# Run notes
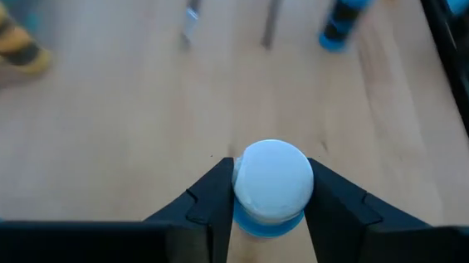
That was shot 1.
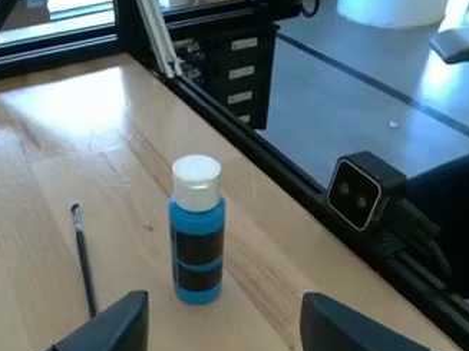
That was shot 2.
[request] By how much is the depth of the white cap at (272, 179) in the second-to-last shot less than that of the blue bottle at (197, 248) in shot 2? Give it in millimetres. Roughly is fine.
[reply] 191 mm
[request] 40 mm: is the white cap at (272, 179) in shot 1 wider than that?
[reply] nope
